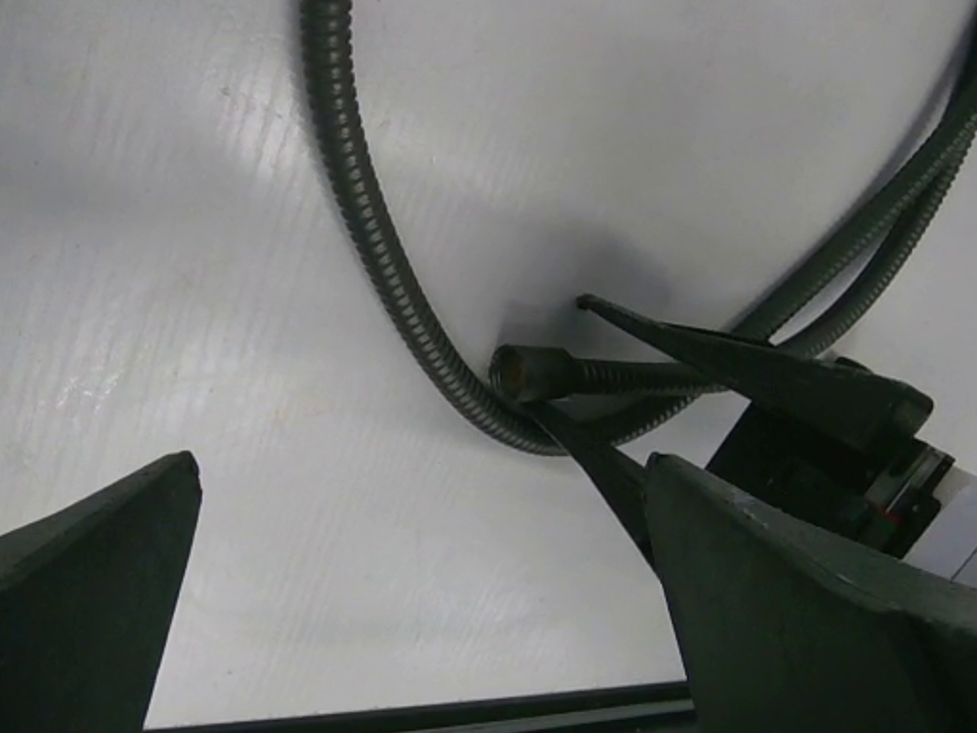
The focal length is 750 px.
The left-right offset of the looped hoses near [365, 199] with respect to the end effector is 1.7 cm to the left.
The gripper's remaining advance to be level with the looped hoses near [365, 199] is 9.8 cm.
